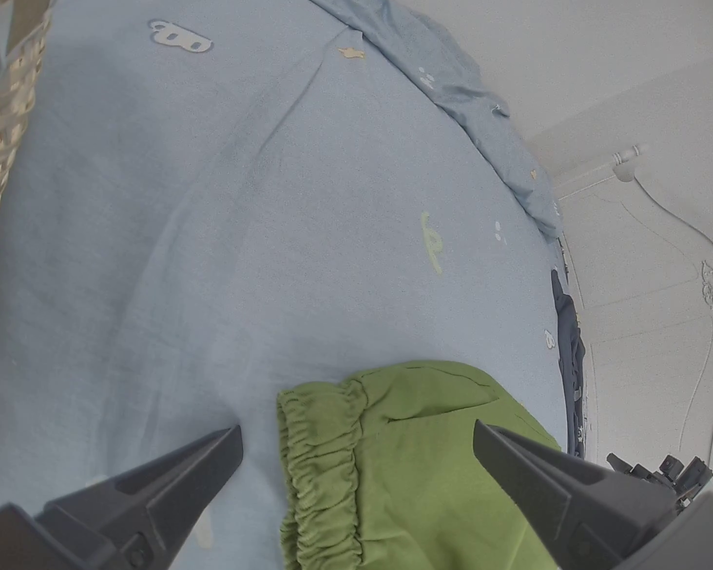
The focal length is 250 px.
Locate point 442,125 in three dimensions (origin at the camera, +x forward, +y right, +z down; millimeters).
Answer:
(330, 125, -238)

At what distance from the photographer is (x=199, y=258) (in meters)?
0.087

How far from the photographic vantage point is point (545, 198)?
1.848ft

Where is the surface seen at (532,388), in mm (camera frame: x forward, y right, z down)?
(275, 235, 133)

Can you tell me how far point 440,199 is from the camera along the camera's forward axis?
0.235m

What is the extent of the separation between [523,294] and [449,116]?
322 millimetres

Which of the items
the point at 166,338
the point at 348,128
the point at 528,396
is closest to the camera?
the point at 166,338

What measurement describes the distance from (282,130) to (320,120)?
0.038 meters

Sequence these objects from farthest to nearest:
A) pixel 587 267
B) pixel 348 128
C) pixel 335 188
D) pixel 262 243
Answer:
pixel 587 267, pixel 348 128, pixel 335 188, pixel 262 243

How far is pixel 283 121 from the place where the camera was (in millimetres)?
137

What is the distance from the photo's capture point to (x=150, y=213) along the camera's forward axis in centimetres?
7.9

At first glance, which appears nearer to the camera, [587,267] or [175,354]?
[175,354]

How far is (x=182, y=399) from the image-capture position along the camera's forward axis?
6.9 cm

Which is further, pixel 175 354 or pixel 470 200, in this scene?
pixel 470 200

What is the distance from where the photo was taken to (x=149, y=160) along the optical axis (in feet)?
0.270

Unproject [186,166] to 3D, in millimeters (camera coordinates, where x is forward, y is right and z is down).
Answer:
(93, -73, -53)

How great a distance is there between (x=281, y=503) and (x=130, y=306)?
0.092m

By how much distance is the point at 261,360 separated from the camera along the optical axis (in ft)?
0.299

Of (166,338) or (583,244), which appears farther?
(583,244)

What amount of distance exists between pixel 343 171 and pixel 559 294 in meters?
0.614

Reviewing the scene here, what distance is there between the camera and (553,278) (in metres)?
0.559

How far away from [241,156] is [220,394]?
107mm

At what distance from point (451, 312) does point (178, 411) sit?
0.589ft
